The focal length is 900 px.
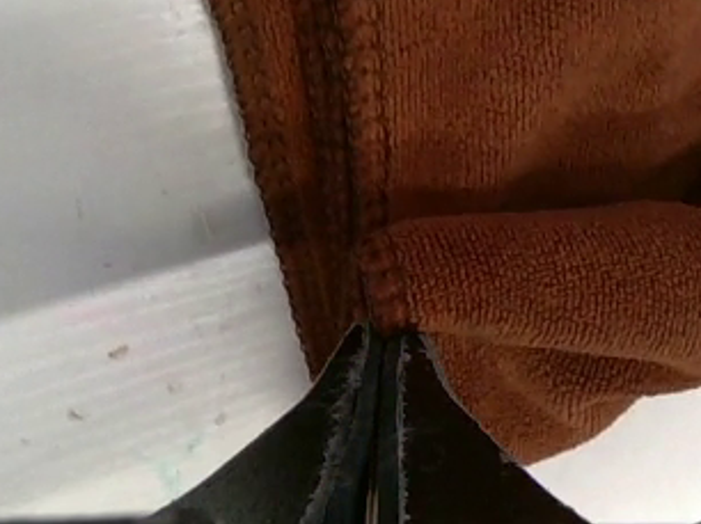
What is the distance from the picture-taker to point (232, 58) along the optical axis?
0.451 ft

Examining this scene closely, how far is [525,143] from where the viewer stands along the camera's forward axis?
0.158m

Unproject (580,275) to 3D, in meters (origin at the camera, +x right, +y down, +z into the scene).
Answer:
(0.038, 0.002, 0.145)

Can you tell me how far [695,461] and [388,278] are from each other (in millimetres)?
221

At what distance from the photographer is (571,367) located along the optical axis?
165mm

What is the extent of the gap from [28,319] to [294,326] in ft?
0.166

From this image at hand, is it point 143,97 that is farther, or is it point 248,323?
point 248,323

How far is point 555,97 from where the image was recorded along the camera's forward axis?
15.5 cm

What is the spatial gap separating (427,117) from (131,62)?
0.154 ft

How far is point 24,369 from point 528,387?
8.9cm

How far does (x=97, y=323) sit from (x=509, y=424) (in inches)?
3.09

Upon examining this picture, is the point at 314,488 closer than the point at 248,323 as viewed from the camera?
Yes

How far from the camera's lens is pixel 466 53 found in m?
0.142

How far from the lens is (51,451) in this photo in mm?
176

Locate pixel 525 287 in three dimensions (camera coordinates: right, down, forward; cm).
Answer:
(2.8, 0.4, 14.3)

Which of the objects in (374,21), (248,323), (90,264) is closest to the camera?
(374,21)

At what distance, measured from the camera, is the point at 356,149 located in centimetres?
14.5

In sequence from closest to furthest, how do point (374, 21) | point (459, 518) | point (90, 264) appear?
point (459, 518) < point (374, 21) < point (90, 264)

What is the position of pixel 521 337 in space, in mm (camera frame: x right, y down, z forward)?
(28, 12, 147)

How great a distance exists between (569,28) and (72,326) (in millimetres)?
99

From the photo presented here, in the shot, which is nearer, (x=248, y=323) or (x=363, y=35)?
(x=363, y=35)

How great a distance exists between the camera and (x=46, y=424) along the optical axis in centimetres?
17.1

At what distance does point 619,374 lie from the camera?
0.167 m
